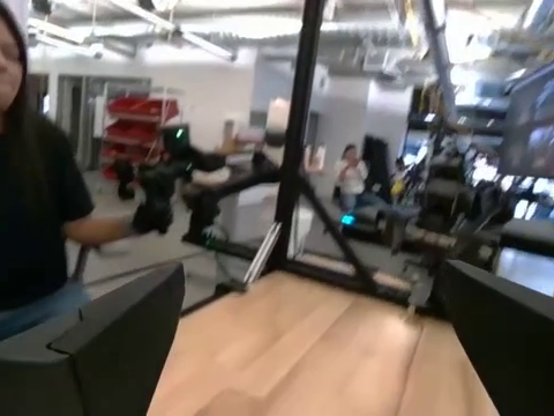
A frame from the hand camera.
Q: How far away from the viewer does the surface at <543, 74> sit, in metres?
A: 1.18
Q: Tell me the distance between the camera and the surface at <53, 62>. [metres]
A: 5.03
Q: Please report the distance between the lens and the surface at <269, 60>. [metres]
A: 4.88
